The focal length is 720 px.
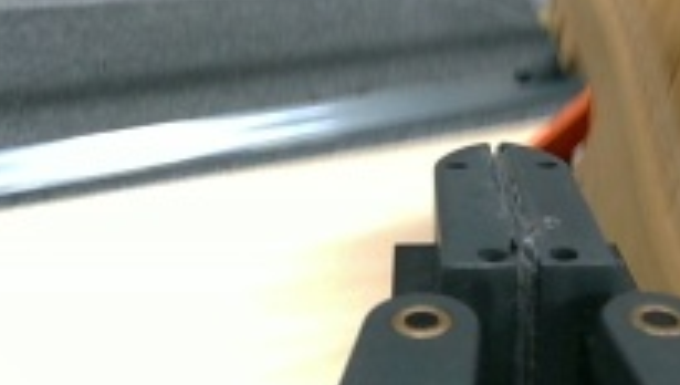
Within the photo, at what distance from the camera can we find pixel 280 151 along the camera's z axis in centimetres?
129.1

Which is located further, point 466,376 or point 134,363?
point 134,363

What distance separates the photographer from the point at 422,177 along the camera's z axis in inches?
16.77

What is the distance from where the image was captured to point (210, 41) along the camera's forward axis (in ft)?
4.83

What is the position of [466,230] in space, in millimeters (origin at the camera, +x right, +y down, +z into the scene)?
(15, 5, 86)

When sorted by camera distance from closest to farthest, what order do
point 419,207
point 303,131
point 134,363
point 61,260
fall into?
point 134,363 < point 61,260 < point 419,207 < point 303,131

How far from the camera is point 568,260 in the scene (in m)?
0.08

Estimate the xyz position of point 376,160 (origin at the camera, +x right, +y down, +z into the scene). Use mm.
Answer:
(23, -19, 432)

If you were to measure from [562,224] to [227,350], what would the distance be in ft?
0.92

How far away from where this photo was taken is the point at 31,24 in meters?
1.45

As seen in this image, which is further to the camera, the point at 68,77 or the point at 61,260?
the point at 68,77

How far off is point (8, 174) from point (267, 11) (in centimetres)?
61.7

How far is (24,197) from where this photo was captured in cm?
118.9

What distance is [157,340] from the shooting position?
34.8cm

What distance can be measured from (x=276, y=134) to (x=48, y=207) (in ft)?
3.06

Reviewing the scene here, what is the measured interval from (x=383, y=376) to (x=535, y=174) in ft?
0.16

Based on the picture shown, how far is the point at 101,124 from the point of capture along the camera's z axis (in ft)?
4.26

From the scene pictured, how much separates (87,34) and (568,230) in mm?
1489

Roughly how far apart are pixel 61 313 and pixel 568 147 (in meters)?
0.27

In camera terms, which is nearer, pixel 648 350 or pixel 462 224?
pixel 648 350

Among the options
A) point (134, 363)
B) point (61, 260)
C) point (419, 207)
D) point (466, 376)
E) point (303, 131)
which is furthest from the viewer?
point (303, 131)

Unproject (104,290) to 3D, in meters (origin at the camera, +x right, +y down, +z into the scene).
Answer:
(-0.110, 0.046, 0.364)

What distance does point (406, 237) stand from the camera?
39.5cm
